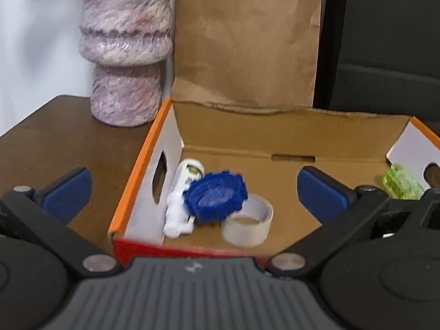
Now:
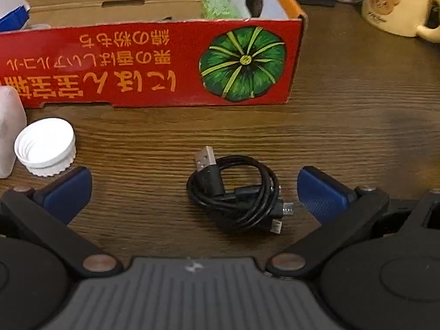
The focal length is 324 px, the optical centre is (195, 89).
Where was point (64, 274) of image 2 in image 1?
on the gripper
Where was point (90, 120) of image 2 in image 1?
hidden
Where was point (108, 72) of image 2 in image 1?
hidden
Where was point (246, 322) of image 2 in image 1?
on the gripper
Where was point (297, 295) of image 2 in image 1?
on the gripper
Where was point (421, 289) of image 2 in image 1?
on the gripper
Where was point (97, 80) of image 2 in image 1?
hidden
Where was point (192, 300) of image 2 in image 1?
on the gripper
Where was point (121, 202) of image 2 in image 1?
out of view
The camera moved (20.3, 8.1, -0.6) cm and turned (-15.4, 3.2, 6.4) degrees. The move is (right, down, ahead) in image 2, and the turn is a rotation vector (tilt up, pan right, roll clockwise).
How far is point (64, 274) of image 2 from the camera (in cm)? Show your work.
In image 1: it moves with the camera, so can't triangulate
Depth by eye ≈ 5.2 cm
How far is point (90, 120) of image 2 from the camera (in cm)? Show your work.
In image 1: hidden, so can't triangulate
Depth by eye ≈ 22.6 cm
